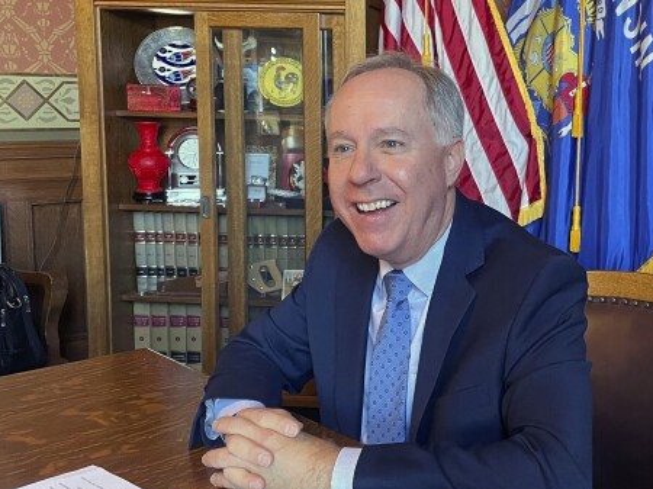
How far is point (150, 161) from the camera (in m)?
3.814
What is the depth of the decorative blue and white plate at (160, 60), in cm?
382.2
